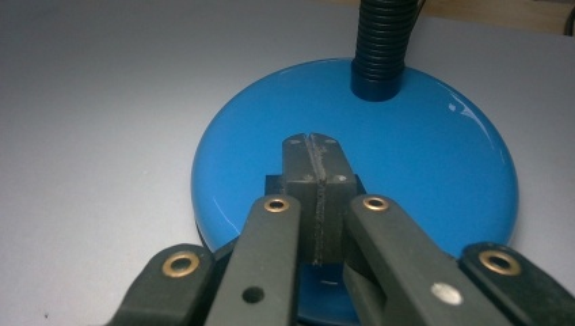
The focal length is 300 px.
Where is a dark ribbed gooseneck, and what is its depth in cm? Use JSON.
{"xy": [388, 16], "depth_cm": 11.4}
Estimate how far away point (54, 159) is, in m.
0.172
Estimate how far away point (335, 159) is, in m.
0.089
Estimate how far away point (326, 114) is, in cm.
13.8
